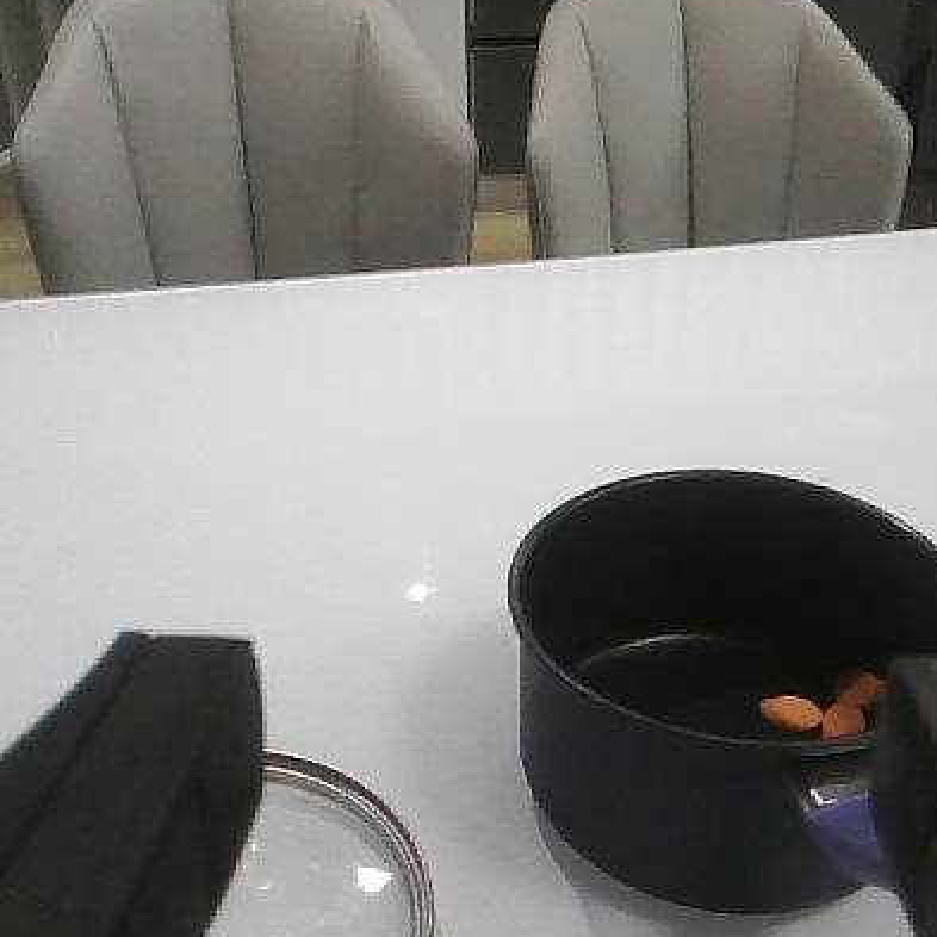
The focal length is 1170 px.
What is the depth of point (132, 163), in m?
1.260
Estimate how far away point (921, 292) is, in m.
0.938
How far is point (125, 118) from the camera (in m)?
1.249
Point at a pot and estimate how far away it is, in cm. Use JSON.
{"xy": [675, 597], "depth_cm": 51.5}
